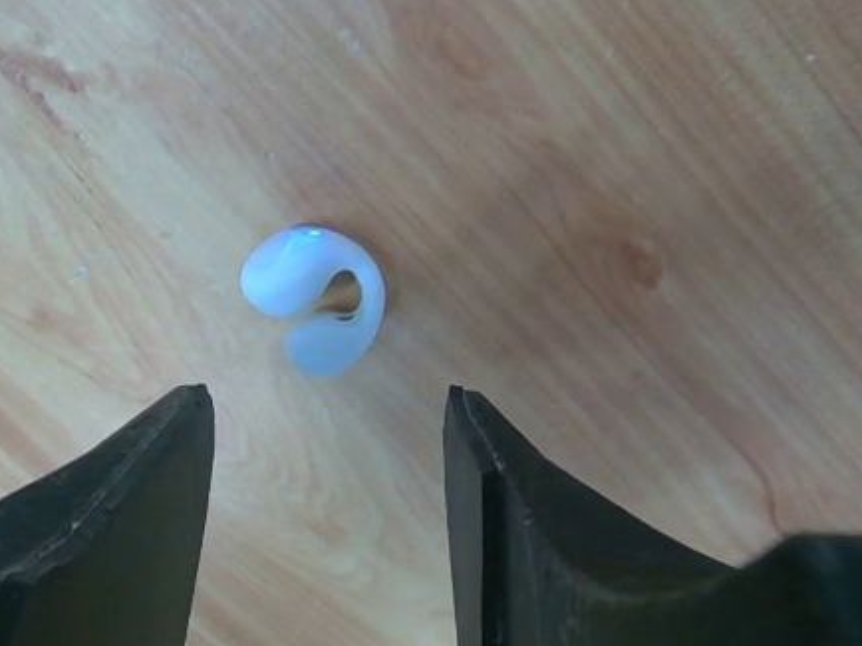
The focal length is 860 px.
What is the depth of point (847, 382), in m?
0.14
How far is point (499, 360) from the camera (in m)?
0.16
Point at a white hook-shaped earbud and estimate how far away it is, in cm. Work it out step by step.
Location: (308, 253)
Edge pixels: (277, 232), (362, 352)
Apparent span = sqrt((362 - 277)^2 + (352 - 232)^2) = 147 px
Real span: about 2.7 cm
Distance = focal length * real span / apparent span = 860 * 2.7 / 147 = 15.8 cm
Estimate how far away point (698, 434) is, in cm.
15.4
